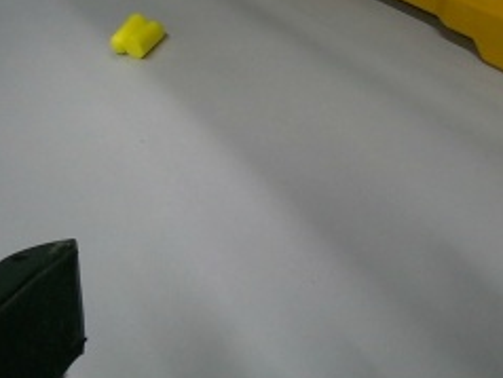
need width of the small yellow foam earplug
About 2.4 cm
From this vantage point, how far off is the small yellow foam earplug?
About 24.8 cm
